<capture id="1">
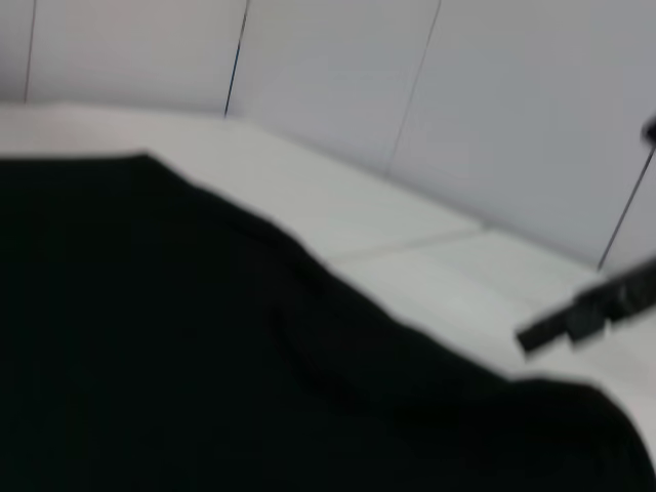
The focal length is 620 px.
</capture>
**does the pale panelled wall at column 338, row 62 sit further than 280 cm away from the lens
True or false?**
false

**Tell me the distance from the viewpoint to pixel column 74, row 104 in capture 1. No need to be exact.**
It's about 98 cm away.

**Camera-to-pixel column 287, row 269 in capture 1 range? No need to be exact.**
That's 60 cm.

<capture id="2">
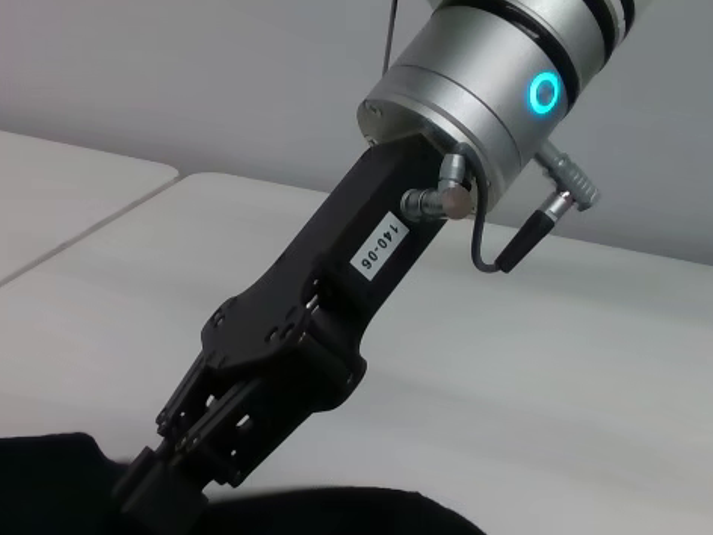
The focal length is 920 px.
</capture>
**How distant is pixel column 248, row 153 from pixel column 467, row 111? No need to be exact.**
Around 55 cm, point to point.

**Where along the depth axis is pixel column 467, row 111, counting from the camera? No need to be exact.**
I'd say 33 cm.

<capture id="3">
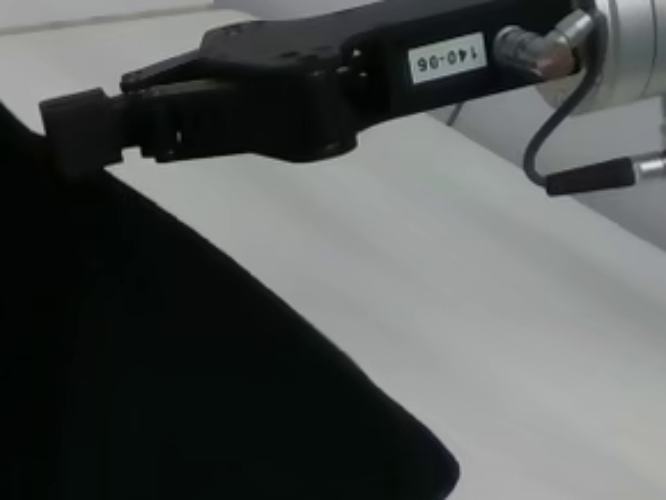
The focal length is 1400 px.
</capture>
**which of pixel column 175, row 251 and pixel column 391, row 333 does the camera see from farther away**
Pixel column 391, row 333 lies farther out.

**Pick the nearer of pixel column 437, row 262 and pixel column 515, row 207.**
That's pixel column 437, row 262.

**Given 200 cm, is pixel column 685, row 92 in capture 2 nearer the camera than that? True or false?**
true

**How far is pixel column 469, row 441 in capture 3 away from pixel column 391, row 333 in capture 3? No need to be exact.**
About 7 cm apart.

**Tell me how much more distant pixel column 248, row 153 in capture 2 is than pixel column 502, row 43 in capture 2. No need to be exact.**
52 cm.

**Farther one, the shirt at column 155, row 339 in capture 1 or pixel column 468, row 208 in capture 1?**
Pixel column 468, row 208 in capture 1, it's more distant.

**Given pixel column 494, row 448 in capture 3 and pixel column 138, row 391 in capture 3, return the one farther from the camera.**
Probably pixel column 494, row 448 in capture 3.

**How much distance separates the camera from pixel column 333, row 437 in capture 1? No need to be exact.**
Roughly 38 cm.

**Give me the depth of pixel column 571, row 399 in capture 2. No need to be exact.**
About 52 cm from the camera.

